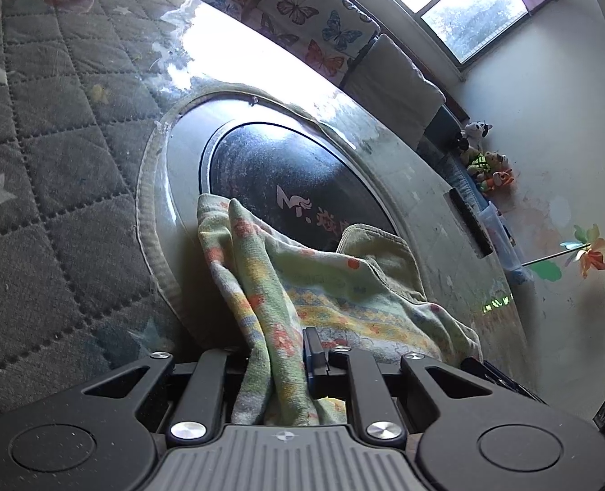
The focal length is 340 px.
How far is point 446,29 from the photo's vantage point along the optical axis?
2.211m

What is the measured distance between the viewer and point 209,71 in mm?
287

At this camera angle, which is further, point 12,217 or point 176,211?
point 176,211

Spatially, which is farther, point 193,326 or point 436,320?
point 436,320

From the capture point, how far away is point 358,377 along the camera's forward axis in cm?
8.5

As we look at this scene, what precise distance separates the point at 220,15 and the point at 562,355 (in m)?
1.874

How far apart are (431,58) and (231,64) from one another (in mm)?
2687

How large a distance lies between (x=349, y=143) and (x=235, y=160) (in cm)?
20.9

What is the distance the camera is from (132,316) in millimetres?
133

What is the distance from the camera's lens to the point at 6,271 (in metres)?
0.099

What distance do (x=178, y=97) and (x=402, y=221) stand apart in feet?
0.940

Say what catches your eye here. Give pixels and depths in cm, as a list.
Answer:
- patterned cloth (266, 297): 14.1 cm
- round dark inset (284, 175): 28.0 cm

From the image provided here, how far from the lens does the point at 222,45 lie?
0.339 metres

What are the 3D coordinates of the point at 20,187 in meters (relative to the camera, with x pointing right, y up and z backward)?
(-0.136, 0.029, -0.118)

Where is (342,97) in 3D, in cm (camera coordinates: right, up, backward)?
(6.8, 24.4, -51.5)

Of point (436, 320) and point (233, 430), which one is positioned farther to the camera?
point (436, 320)

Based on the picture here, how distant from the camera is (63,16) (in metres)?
0.186

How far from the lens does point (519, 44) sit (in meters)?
2.011
